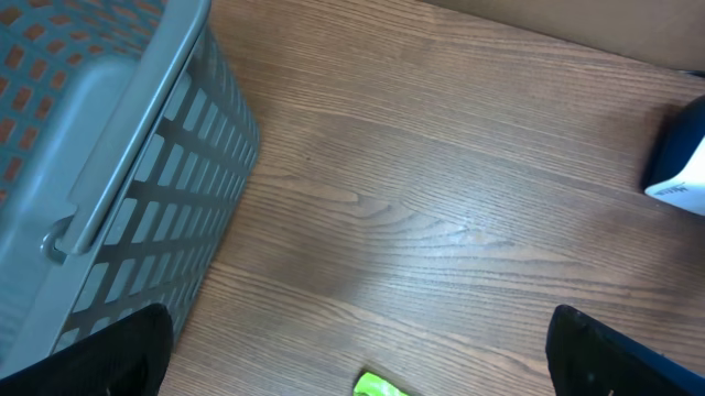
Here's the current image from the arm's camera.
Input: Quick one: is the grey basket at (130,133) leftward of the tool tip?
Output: yes
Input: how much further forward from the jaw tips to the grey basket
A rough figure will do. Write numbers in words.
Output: three inches
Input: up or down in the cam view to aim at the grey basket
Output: up
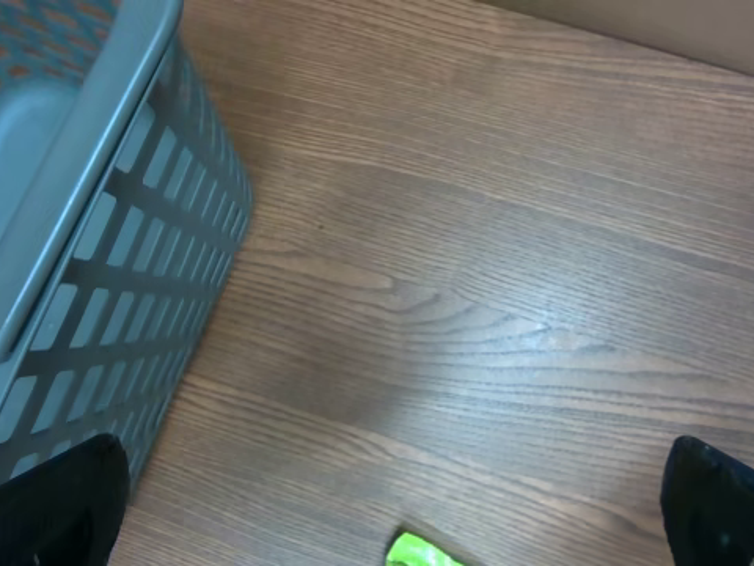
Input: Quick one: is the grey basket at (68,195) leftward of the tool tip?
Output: yes
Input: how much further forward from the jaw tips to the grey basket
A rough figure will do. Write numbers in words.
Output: three inches
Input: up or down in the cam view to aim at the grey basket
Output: up
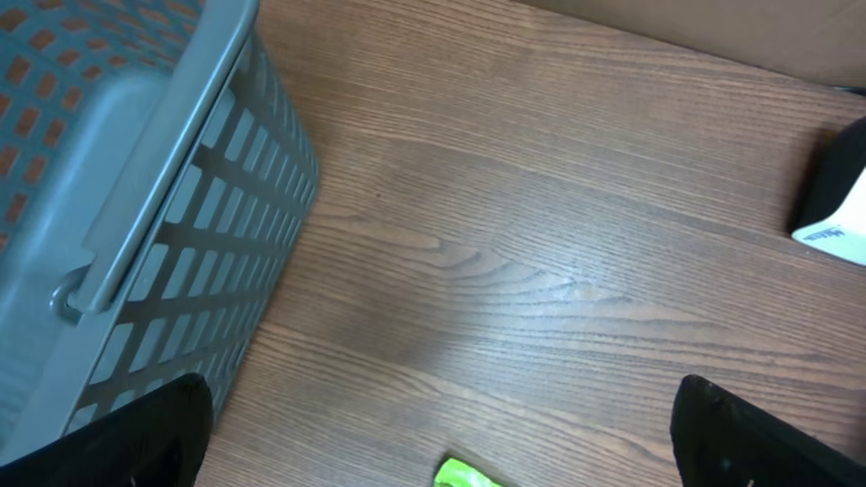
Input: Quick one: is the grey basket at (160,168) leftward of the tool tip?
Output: yes
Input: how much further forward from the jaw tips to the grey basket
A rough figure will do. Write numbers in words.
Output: three inches
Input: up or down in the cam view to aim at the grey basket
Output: up
